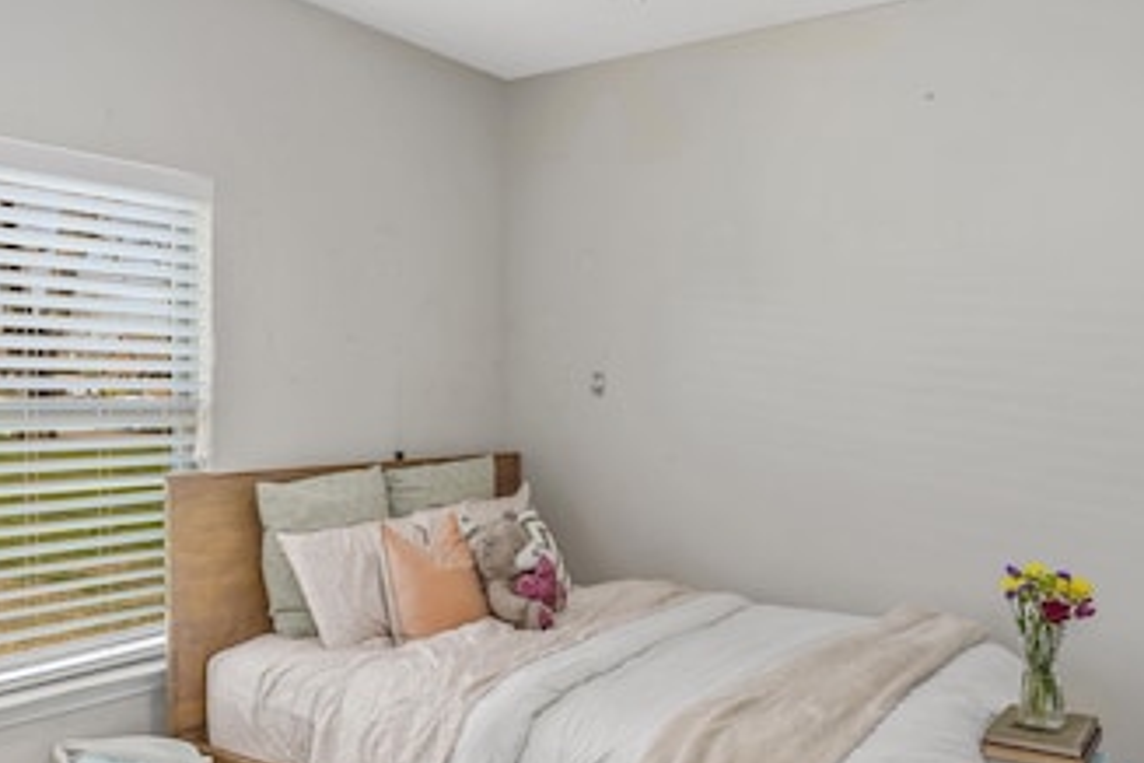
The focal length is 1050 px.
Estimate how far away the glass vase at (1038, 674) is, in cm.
239.3
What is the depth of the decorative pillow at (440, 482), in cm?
387.3
